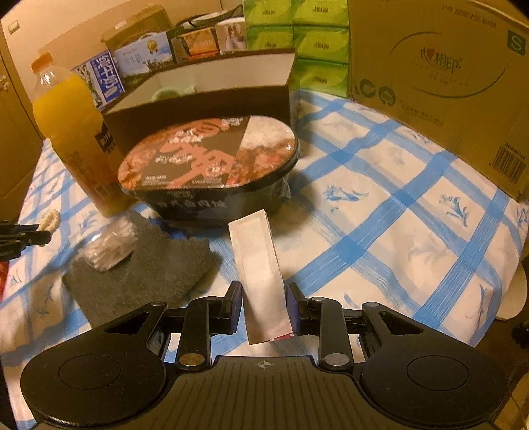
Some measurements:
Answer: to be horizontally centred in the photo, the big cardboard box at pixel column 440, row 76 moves left.
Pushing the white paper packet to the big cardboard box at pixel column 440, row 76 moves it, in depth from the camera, farther
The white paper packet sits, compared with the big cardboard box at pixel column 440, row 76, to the left in the photo.
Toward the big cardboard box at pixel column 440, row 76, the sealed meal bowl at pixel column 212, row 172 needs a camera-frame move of 32.2 centimeters right, 18.5 centimeters up and 3.5 centimeters forward.
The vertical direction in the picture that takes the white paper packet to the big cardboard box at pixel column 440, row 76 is up.
